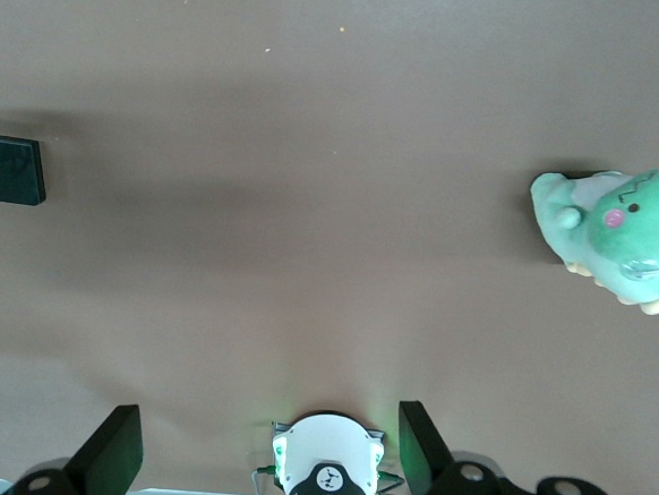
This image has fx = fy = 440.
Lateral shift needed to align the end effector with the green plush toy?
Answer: Something like 298 mm right.
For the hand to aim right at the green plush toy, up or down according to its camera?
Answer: The gripper should go up.
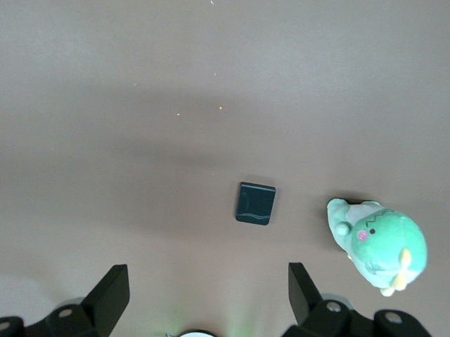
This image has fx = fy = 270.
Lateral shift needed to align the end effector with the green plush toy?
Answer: Something like 243 mm right.
